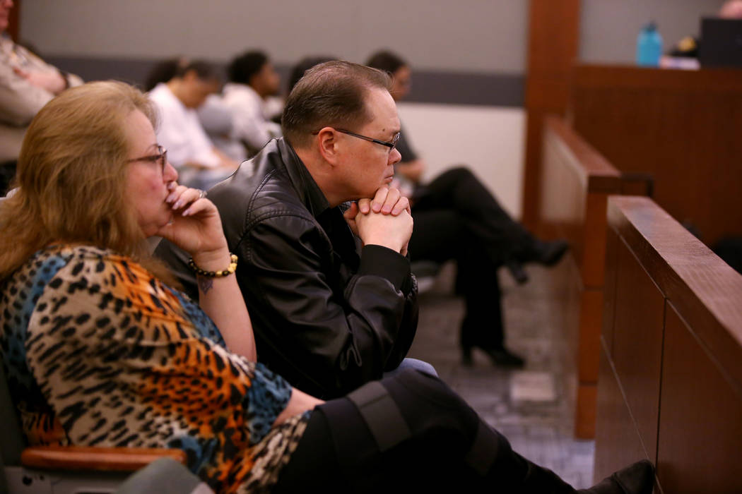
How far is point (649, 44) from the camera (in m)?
10.141
